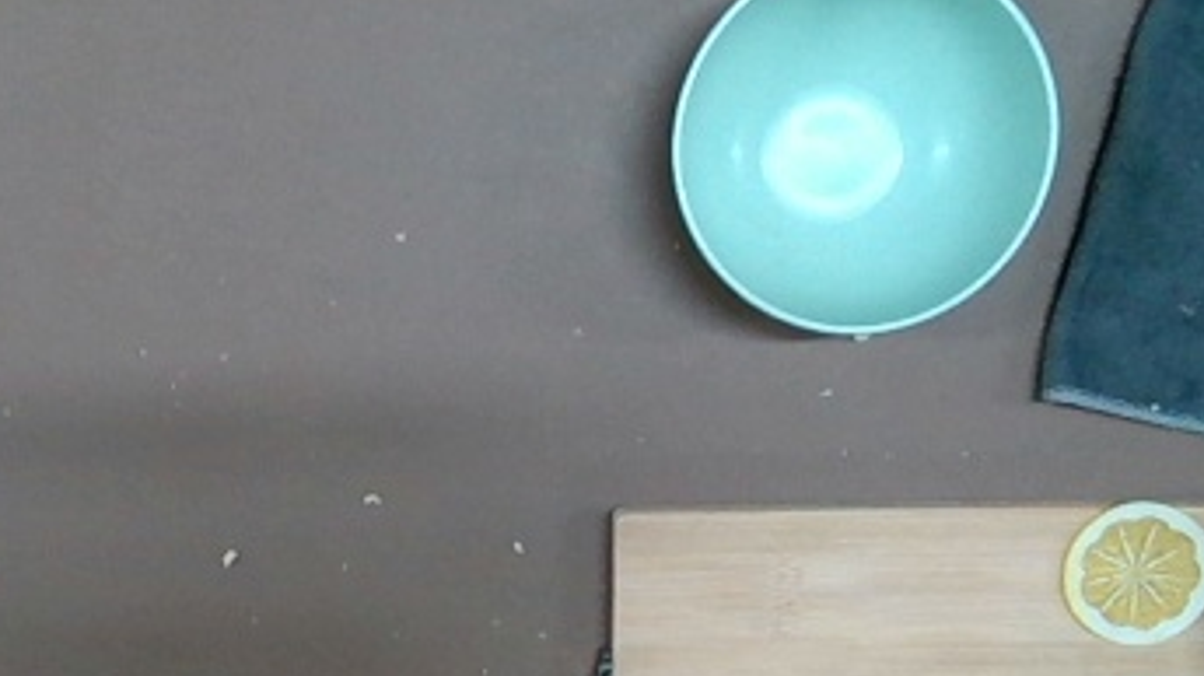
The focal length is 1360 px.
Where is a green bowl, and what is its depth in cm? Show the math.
Location: (869, 106)
Opposite edges: (673, 140), (1055, 140)
Span in pixels = 1055 - 673 = 382 px
True span ≈ 13.2 cm
Depth = focal length * true span / span in pixels = 1360 * 13.2 / 382 = 47.0 cm
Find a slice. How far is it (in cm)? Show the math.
Location: (1142, 562)
Opposite edges: (1141, 502), (1141, 642)
Span in pixels = 642 - 502 = 140 px
True span ≈ 5.7 cm
Depth = focal length * true span / span in pixels = 1360 * 5.7 / 140 = 55.4 cm
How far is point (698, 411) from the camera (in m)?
0.550
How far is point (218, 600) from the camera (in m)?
0.584
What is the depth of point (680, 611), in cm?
55.4
